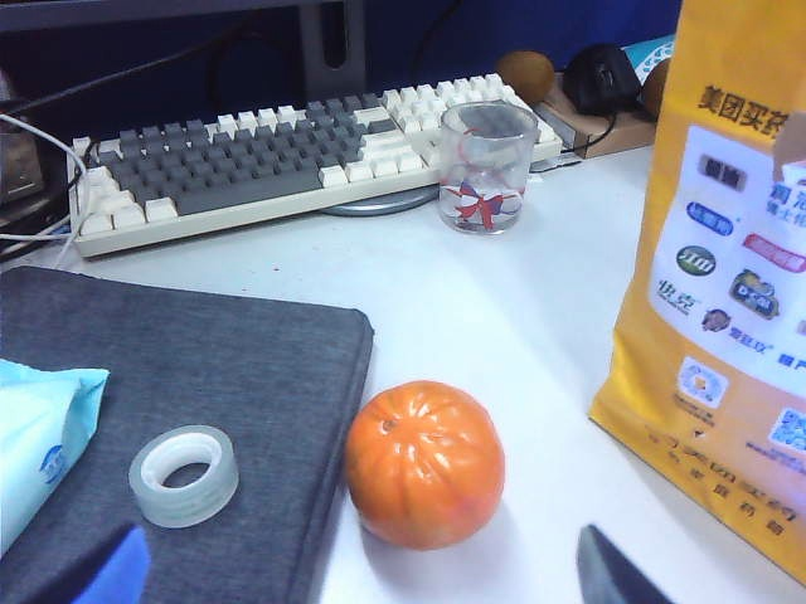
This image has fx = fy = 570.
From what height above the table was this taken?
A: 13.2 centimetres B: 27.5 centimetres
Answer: B: 27.5 centimetres
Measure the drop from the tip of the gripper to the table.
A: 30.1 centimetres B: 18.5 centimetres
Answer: B: 18.5 centimetres
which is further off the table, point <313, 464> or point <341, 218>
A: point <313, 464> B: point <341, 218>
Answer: A: point <313, 464>
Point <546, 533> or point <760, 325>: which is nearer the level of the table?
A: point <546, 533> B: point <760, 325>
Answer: A: point <546, 533>
